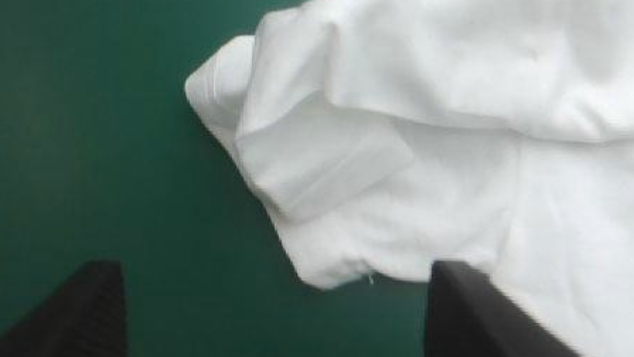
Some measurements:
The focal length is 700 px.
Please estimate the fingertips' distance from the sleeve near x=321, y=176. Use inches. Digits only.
5.0
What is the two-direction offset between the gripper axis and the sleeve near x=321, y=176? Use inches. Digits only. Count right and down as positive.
[0.7, 1.3]
